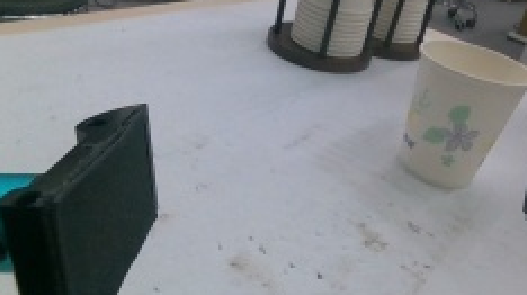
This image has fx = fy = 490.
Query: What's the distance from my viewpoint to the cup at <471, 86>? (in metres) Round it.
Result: 0.28 m
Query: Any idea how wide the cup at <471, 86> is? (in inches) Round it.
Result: 2 in
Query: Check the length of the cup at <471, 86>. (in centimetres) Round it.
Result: 10 cm
